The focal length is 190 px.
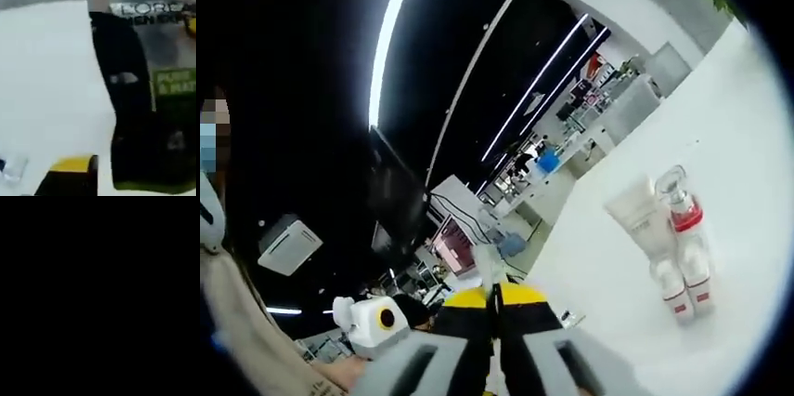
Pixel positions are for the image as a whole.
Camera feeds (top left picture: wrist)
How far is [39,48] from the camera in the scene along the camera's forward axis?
0.566m

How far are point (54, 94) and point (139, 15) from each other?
12.27 inches

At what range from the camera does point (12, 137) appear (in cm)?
31.5

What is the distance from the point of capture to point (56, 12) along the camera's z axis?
87.1 centimetres

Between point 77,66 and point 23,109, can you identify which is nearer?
point 23,109

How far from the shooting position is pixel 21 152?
11.61 inches

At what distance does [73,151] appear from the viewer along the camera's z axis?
0.303 meters

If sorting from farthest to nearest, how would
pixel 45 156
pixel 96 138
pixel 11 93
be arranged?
pixel 11 93, pixel 96 138, pixel 45 156

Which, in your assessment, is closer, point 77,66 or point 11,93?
point 11,93

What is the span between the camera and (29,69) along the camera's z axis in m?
0.477

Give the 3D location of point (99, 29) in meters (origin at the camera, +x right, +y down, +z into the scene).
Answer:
(-0.001, -0.050, 0.135)

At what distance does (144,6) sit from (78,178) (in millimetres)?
123

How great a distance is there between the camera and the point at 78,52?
556mm

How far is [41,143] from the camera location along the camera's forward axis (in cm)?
31.2

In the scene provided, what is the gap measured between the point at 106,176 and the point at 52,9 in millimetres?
893

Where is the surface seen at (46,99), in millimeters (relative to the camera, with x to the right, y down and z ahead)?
(-111, 6, 394)

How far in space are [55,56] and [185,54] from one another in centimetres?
45.8
